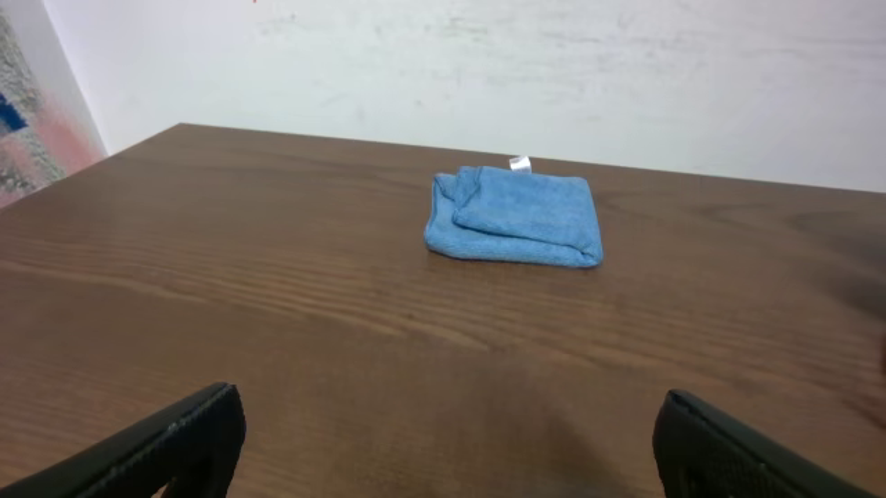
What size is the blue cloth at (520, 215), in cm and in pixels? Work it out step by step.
Real size ~ 15.5 cm
Opposite edges: (432, 209), (597, 221)
Size in the image = sqrt((597 - 432)**2 + (221 - 209)**2) = 165 px
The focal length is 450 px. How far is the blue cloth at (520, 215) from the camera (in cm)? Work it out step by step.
Depth = focal length * real size / size in the image = 450 * 15.5 / 165 = 42.3 cm
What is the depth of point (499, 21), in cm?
55.1
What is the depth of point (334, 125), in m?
0.67
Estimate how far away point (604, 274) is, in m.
0.39
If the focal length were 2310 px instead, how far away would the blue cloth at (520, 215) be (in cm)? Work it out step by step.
Depth = focal length * real size / size in the image = 2310 * 15.5 / 165 = 217.0 cm
